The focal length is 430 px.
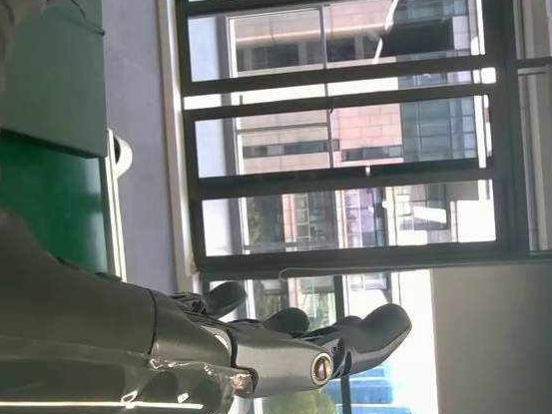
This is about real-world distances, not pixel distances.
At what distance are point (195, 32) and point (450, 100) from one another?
51.84 inches

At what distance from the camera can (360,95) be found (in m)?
2.075

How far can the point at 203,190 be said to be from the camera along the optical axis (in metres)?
2.192

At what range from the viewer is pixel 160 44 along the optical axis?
206.0cm

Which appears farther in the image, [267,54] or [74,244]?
[267,54]

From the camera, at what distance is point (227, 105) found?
2.180 meters

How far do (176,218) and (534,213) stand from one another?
1.652m

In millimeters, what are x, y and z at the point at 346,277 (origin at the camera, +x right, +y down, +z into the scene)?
(349, 347, 2095)

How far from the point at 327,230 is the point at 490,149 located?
0.849 m

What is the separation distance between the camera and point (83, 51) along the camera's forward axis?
534mm

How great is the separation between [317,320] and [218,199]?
79.3 centimetres

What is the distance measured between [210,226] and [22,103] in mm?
1809

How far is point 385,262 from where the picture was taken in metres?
2.038

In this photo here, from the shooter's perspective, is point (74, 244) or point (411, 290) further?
point (411, 290)

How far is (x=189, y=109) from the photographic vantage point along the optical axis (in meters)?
2.194

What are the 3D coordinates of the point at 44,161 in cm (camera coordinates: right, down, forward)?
(-26.3, -5.2, 49.7)

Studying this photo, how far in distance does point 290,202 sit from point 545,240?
3.854 feet

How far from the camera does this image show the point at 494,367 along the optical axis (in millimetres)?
1859

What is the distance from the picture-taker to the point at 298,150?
214.3cm

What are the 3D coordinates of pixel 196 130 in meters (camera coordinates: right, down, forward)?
(-0.402, -0.390, 2.199)
